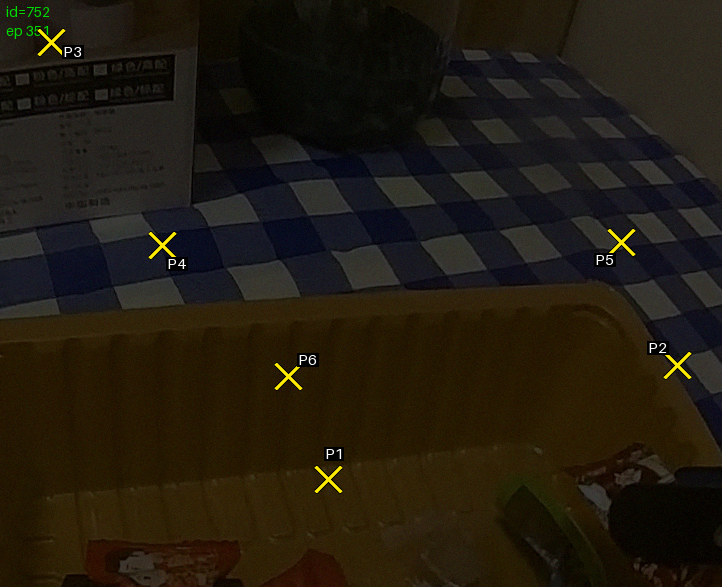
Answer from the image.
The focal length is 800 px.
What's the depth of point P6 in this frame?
I'd estimate 28.3 centimeters.
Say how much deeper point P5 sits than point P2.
7.4 centimeters, approximately.
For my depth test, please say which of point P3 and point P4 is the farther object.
The more distant is point P4.
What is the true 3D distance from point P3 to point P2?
The distance is about 34.6 centimeters.
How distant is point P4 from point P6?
My estimate is 13.0 centimeters.
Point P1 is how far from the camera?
30.4 centimeters, roughly.
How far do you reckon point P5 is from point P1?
Close to 27.2 centimeters.
